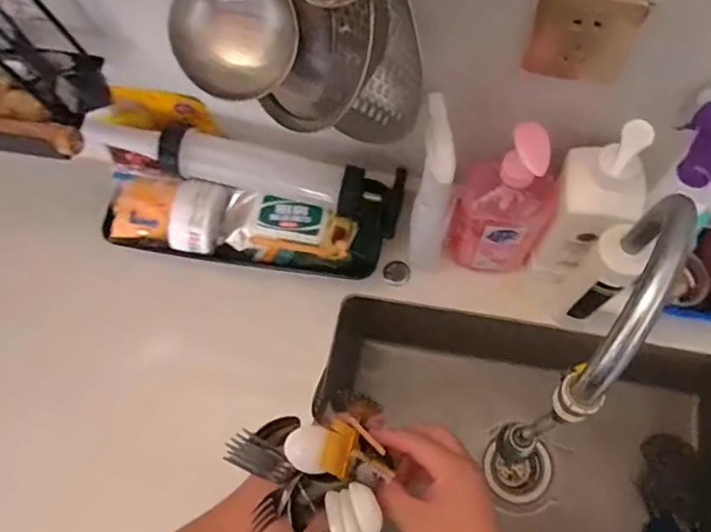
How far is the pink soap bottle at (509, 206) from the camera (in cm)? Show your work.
Endpoints: (543, 127), (460, 266)
Actual span ≈ 18.1 cm
Span in the image = √((543 - 460)² + (266 - 127)²) = 162 px
Focal length ≈ 530 px
Depth = focal length × actual span / span in the image = 530 × 18.1 / 162 = 59.2 cm
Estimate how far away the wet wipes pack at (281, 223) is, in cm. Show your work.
Endpoints: (226, 219), (350, 246)
Actual span ≈ 16.7 cm
Span in the image = √((350 - 226)² + (246 - 219)²) = 127 px
Depth = focal length × actual span / span in the image = 530 × 16.7 / 127 = 69.7 cm
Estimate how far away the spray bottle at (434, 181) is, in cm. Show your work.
Endpoints: (442, 94), (417, 269)
Actual span ≈ 19.9 cm
Span in the image = √((442 - 417)² + (269 - 94)²) = 177 px
Depth = focal length × actual span / span in the image = 530 × 19.9 / 177 = 59.6 cm
